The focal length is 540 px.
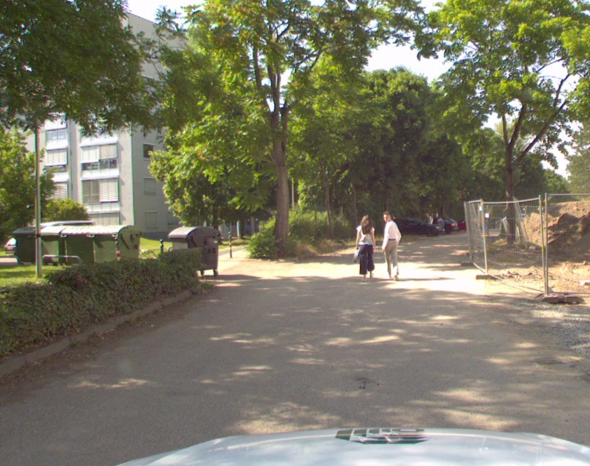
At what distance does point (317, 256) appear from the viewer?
2196cm

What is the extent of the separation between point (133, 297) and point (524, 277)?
9.01 metres

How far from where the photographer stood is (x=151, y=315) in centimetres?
945

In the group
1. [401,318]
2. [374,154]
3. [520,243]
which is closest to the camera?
[401,318]

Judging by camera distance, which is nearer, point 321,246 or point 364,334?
point 364,334

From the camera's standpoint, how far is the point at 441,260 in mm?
18589

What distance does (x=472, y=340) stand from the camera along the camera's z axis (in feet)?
22.1

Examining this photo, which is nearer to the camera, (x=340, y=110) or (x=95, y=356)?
(x=95, y=356)

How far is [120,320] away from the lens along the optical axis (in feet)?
27.9

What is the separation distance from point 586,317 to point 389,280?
6218 millimetres

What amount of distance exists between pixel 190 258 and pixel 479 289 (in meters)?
6.40

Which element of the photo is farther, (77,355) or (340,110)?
(340,110)

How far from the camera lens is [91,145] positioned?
5227cm

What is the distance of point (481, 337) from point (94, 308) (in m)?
5.34

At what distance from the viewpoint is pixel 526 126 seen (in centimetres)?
2368

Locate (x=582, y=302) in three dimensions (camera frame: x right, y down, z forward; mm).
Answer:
(5327, 1281, 9368)

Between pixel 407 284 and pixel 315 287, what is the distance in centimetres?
217

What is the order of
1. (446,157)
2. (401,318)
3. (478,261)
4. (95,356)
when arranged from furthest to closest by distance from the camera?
(446,157)
(478,261)
(401,318)
(95,356)

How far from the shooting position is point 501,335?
6.89 m

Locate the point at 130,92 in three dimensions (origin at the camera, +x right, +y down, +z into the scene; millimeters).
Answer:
(-2657, -2325, 9555)

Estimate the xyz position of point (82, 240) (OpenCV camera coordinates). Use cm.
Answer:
(-667, 21, 1883)

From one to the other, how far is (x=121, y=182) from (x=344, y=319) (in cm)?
4557

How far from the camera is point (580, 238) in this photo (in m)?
21.0
